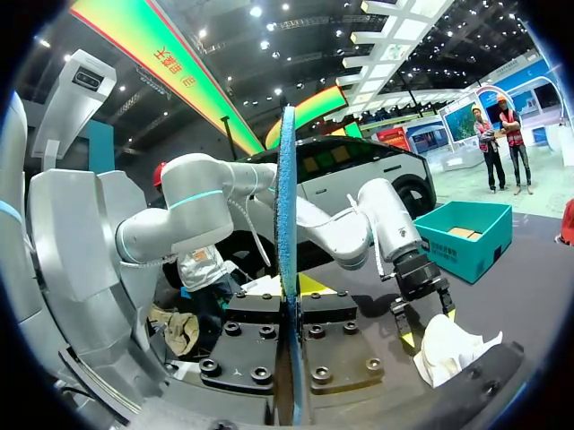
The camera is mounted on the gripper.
### Of point (195,223) and point (336,70), which lies nearer to the camera? Answer in JSON.
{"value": "point (195,223)"}

### What's the camera's distance to point (300,96) (meters)? No need to be exact. Answer in JSON.
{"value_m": 6.2}

### depth of point (382,122)
I need it in meters. No need to be exact. Answer in JSON.
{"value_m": 6.2}

### Work out how far point (268,71) is from the camera's viewpoint. I need it in meters. No need to be exact. Answer in JSON.
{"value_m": 5.1}

### Judging from the image, how far is point (336,70) from point (195,223) (meters)? No need to be exact. Answer in JSON.
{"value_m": 7.6}

### Tell me the distance between the camera and point (240,131). I need it in meters. No need to be exact. Answer in JSON.
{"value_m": 6.3}

### How far does point (392,121) lie from the point of view of this shot (meters)? No need to be exact. Answer in JSON.
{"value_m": 6.2}

